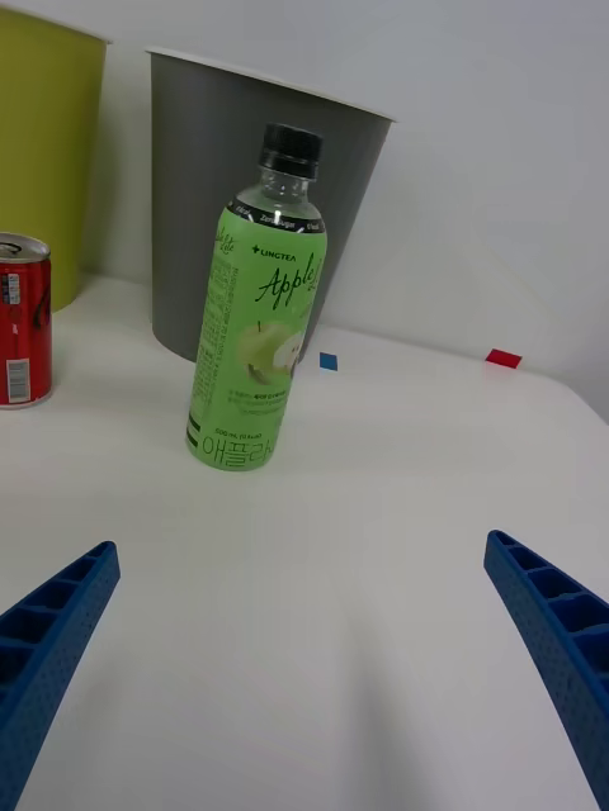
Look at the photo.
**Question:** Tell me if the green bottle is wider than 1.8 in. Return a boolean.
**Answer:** true

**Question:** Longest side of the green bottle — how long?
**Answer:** 8.1 in

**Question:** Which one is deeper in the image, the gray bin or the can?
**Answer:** the gray bin

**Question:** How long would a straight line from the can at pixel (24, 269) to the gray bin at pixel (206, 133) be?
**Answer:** 6.1 in

